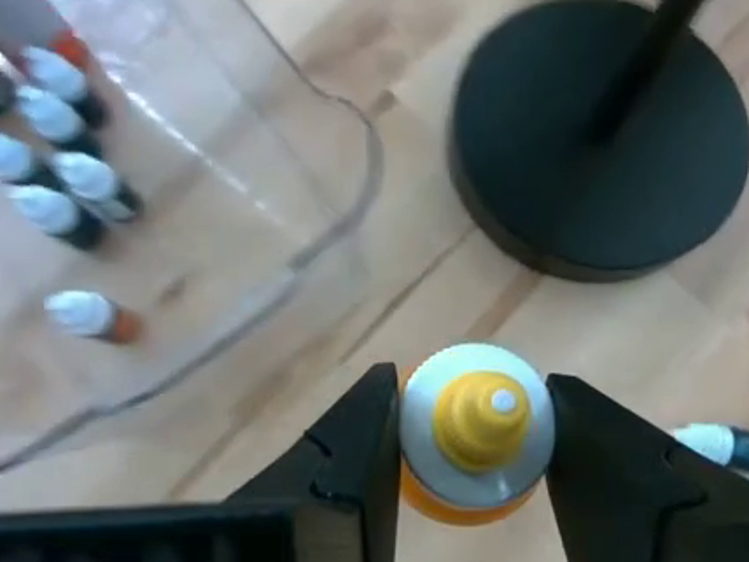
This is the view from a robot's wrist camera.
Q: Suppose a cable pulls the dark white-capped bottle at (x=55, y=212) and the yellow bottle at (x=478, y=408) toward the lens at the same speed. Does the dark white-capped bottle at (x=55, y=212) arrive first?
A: No
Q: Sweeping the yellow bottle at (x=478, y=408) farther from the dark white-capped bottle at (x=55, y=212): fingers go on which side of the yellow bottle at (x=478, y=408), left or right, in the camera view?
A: Left
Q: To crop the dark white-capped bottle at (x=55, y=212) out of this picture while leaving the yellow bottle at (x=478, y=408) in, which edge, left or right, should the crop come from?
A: Left
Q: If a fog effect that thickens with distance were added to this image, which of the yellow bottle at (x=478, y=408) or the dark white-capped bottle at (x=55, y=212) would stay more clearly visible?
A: The yellow bottle
